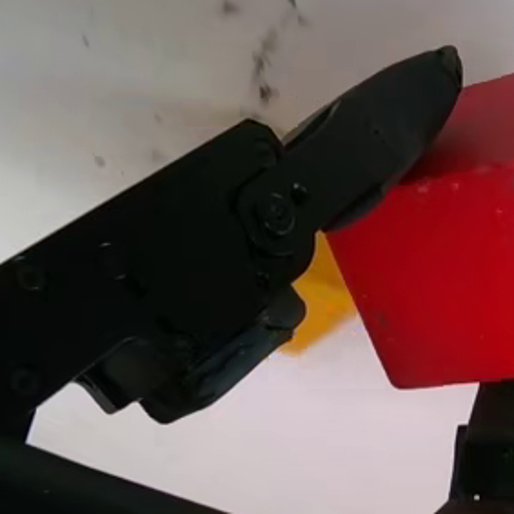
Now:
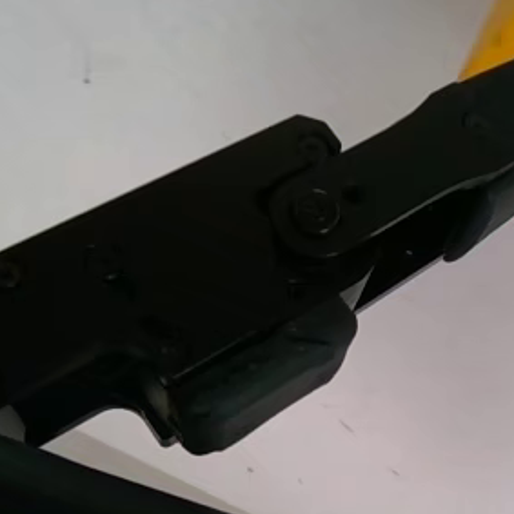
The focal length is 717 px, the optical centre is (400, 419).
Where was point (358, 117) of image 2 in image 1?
hidden
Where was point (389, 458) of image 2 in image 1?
[211, 465]
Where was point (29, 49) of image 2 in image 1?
out of view
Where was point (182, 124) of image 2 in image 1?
out of view
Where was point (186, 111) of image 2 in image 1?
out of view
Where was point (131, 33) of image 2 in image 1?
out of view
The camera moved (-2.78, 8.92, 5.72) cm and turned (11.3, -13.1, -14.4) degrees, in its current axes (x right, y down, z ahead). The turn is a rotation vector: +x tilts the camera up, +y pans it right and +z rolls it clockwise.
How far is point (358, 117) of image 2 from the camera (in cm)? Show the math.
In image 1: hidden, so can't triangulate
Estimated depth ≈ 26.5 cm
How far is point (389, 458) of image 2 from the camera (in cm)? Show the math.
In image 1: (211, 465)
Lens distortion: small
Corrected for the turn = (211, 465) rotated by (-11.3, 13.1, 14.4) degrees = (352, 577)
Shift in y = 577 − 458 = 119 px
Pixels from centre = 577 − 419 = 158 px
Depth = (focal length × move down − pixels from centre × move ahead) ÷ shift = (717 × 8.92 − 158 × 5.72) ÷ 119 = (6395.64 − 903.76) ÷ 119 = 5491.88 ÷ 119 = 46.2 cm
